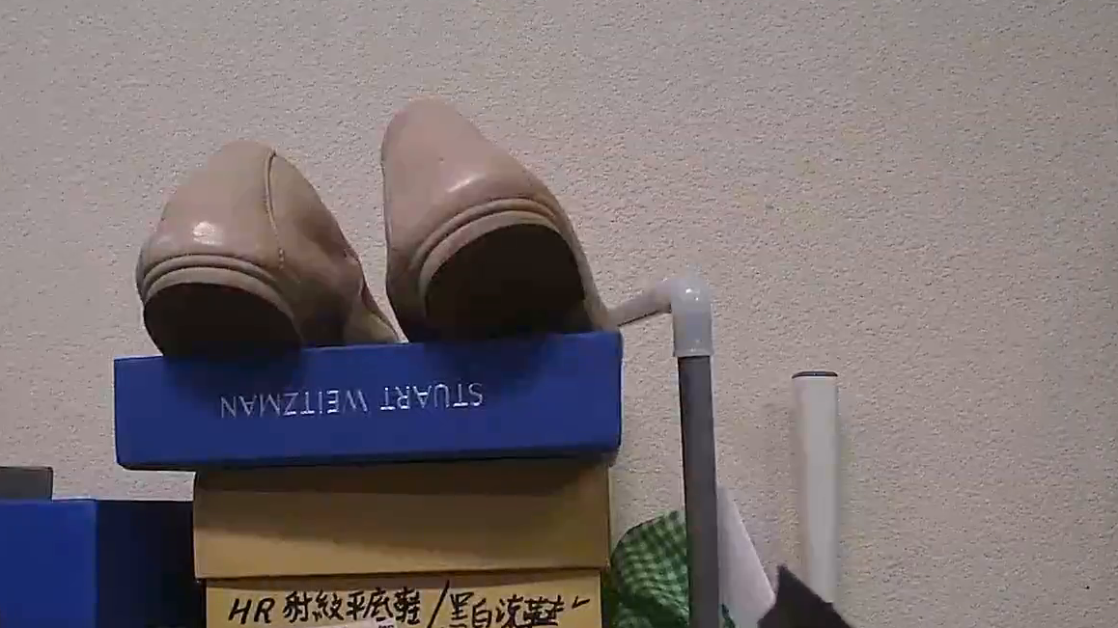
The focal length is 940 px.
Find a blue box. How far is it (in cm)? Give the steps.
Pixel: (498, 394)
Opposite edges: (115, 409), (620, 393)
Size in the image = √((620 - 115)² + (409 - 393)²) = 505 px
Actual size ≈ 16.5 cm
Distance from the camera = focal length · actual size / size in the image = 940 · 16.5 / 505 = 30.7 cm
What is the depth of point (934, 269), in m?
0.668
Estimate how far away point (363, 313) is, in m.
0.337
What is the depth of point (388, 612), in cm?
32.5
